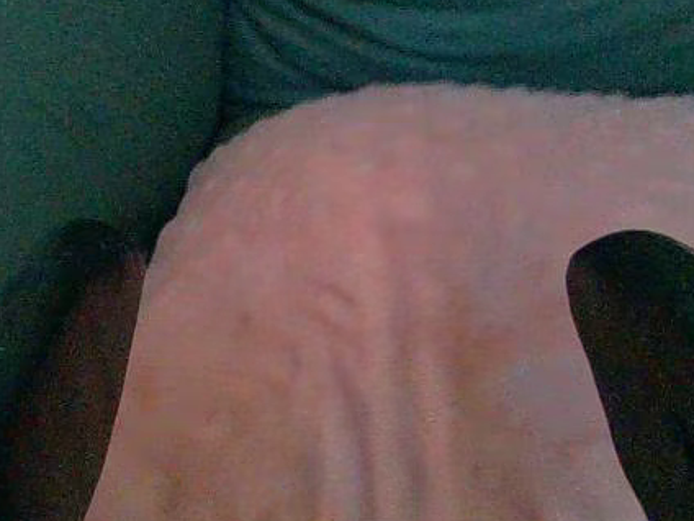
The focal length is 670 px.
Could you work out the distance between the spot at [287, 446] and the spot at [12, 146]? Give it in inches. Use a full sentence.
A string stretched from the spot at [287, 446] to the spot at [12, 146] would measure 5.3 in.

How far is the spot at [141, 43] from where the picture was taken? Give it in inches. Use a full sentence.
The spot at [141, 43] appears at a camera distance of 11.9 in.

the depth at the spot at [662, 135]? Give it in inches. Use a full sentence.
By my estimate, the spot at [662, 135] is 9.2 in from the camera.

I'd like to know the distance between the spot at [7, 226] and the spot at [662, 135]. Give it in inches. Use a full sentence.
The real-world distance between the spot at [7, 226] and the spot at [662, 135] is approximately 8.5 in.

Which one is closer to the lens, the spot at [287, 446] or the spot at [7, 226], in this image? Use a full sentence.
The spot at [287, 446] and the spot at [7, 226] differ in depth, and the closer of them is the spot at [287, 446].

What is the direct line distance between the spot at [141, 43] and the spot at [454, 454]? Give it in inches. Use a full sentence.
The spot at [141, 43] and the spot at [454, 454] are 9.6 in apart.

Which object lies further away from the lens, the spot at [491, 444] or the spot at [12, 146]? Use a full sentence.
Ranking the spot at [491, 444] and the spot at [12, 146] by depth, the farther comes out as the spot at [12, 146].

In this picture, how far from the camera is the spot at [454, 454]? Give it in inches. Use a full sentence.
Along the camera's viewing axis, the spot at [454, 454] is 5.7 in out.

